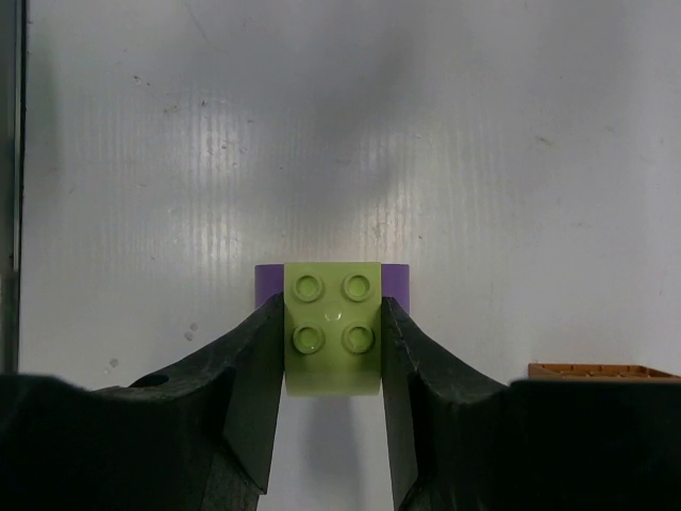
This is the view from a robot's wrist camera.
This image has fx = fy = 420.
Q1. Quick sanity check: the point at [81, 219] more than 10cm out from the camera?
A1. Yes

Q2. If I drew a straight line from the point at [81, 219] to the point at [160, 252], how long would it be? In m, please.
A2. 0.043m

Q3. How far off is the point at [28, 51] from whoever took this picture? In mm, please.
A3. 210mm

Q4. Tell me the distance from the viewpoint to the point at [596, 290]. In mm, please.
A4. 218mm

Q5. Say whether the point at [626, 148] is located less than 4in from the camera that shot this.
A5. No

